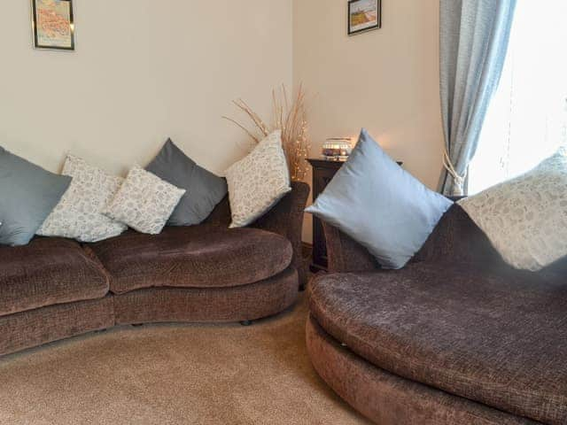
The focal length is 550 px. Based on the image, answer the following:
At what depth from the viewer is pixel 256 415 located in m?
2.02

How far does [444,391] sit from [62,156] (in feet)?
9.20

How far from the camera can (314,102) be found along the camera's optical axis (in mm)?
4172

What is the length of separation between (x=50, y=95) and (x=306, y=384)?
2.43 meters

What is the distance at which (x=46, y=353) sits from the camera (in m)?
2.53

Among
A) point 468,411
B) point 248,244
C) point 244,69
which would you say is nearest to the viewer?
point 468,411

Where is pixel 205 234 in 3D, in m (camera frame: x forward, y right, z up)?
(3.16, -0.45, -0.13)

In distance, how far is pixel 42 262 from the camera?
101 inches

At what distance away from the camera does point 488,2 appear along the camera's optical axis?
2.81 m

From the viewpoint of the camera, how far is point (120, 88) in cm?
366

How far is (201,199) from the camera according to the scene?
356cm

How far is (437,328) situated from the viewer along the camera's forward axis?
5.96 feet

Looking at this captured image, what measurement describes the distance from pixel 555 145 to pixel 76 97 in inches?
111

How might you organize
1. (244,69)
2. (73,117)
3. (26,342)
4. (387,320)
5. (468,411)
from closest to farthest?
1. (468,411)
2. (387,320)
3. (26,342)
4. (73,117)
5. (244,69)

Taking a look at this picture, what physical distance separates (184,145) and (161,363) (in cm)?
192

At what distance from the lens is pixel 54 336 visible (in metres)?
2.52

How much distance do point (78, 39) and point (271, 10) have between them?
1.48m

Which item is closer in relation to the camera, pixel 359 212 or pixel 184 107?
pixel 359 212

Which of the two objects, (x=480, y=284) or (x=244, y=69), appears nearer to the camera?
(x=480, y=284)

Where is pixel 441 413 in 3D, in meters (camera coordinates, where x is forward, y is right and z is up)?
(1.63, 0.47, -0.60)

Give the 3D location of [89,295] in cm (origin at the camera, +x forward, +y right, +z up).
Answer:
(254, -90, -39)

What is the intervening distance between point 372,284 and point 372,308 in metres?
0.25

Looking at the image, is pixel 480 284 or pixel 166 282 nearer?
pixel 480 284
